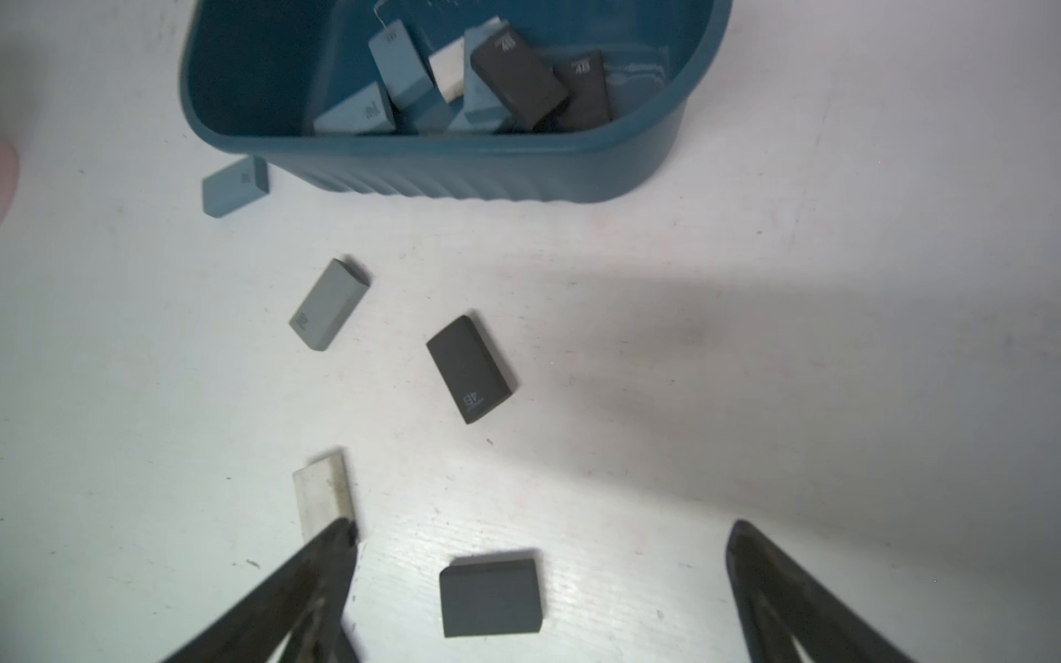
how long is the thing, the black eraser
I need it in cm.
4.6 cm or so.
